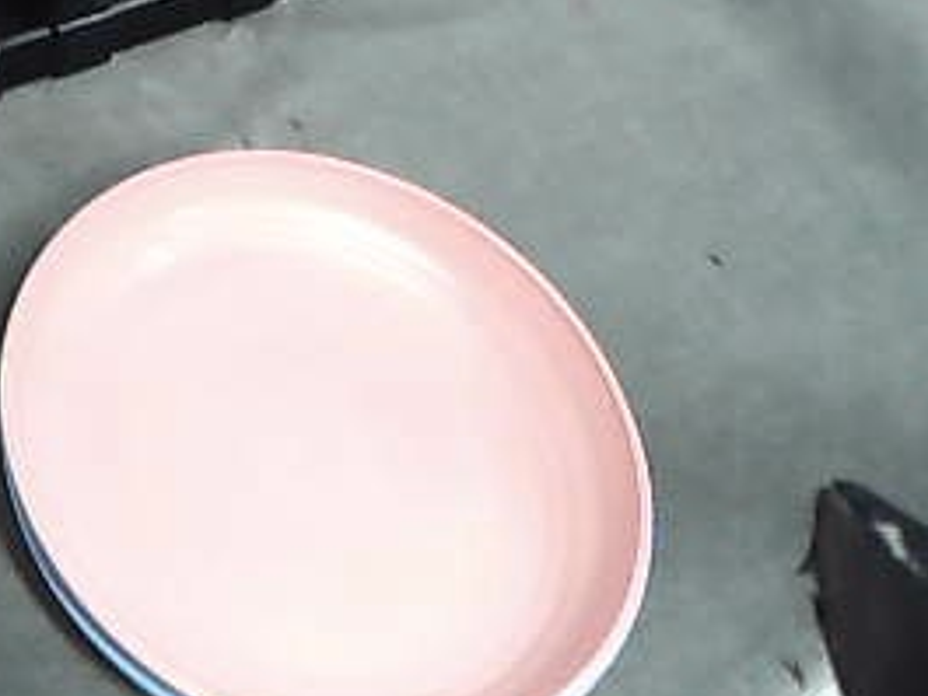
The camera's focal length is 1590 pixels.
Tell me the width of the pink plate in the real world. (Unit: centimetres) Number only.
Answer: 19.9
Compute the depth of the pink plate in camera coordinates. (Unit: centimetres) Number only.
Answer: 48.6
